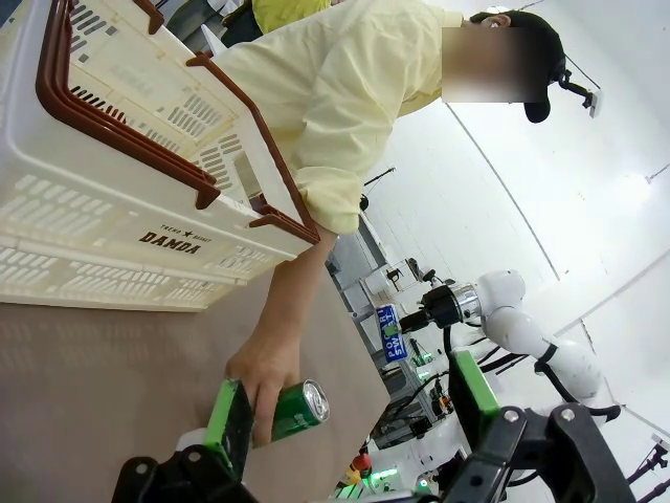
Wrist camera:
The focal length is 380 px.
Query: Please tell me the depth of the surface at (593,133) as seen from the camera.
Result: 332.6cm, roughly.
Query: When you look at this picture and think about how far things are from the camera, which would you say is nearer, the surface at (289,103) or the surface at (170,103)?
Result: It's the surface at (170,103).
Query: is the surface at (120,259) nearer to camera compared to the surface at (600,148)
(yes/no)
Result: Yes
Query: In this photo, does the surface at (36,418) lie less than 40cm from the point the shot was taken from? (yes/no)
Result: Yes
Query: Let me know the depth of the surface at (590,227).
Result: I'd estimate 333.3cm.
